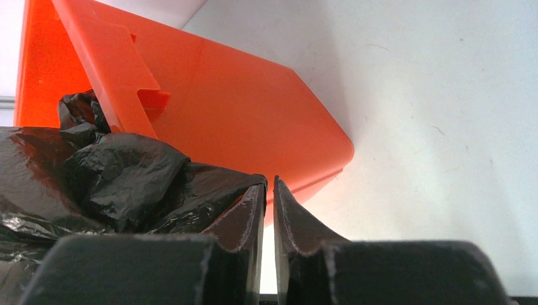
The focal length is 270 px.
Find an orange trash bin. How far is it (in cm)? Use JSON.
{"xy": [189, 92], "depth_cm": 25.5}
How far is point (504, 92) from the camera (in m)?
0.337
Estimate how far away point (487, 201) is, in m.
0.358
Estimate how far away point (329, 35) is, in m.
0.471
